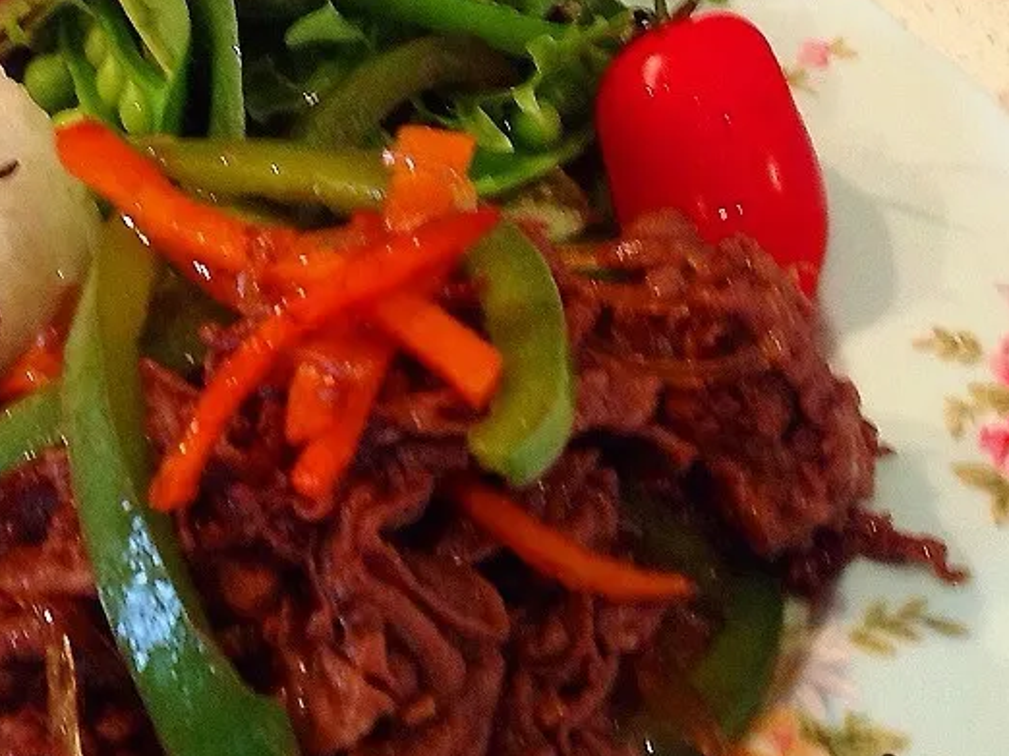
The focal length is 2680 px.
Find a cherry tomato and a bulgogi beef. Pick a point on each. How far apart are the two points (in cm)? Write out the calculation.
Cherry tomato: pixel (714, 140), depth ≈ 36.0 cm
Bulgogi beef: pixel (312, 625), depth ≈ 30.0 cm
Difference in the image plane ≈ 7.4 cm
Depth difference = 36.0 - 30.0 = 6.0 cm
Straight-line distance = √(difference in the image plane² + depth difference²) = √(7.4² + 6.0²) = 9.5 cm
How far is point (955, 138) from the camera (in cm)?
36.8
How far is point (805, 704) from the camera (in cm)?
31.1
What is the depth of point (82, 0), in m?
0.385
